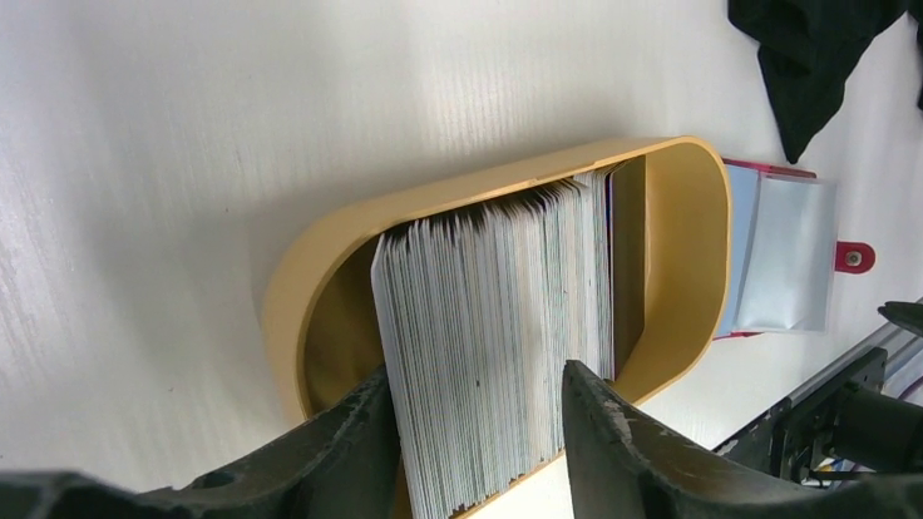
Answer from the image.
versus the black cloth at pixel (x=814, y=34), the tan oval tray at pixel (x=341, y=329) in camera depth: closer
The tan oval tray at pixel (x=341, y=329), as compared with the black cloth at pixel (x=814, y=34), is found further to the left in the image.
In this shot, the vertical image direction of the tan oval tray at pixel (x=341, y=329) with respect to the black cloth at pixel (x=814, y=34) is down.
